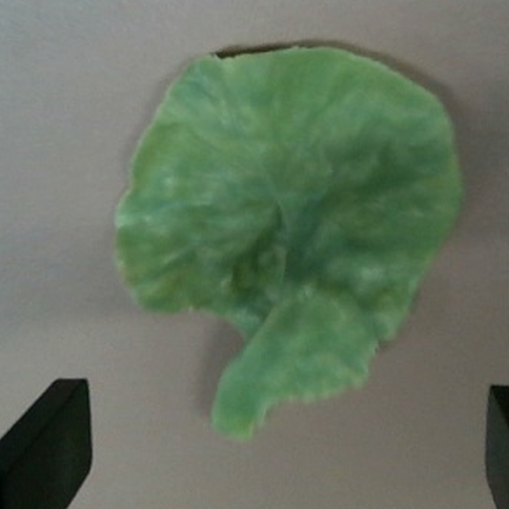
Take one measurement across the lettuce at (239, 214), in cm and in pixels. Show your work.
Physical span ≈ 10.5 cm
Edges: (133, 159), (410, 303)
Apparent span = √((410 − 133)² + (303 − 159)²) = 312 px
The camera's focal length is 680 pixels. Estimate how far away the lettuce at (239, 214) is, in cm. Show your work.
Depth = focal length × physical span / apparent span = 680 × 10.5 / 312 = 22.9 cm
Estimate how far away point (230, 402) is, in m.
0.24
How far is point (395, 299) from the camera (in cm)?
23.4
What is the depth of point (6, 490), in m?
0.12
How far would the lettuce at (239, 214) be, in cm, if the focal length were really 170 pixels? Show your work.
Depth = focal length × physical span / apparent span = 170 × 10.5 / 312 = 5.7 cm
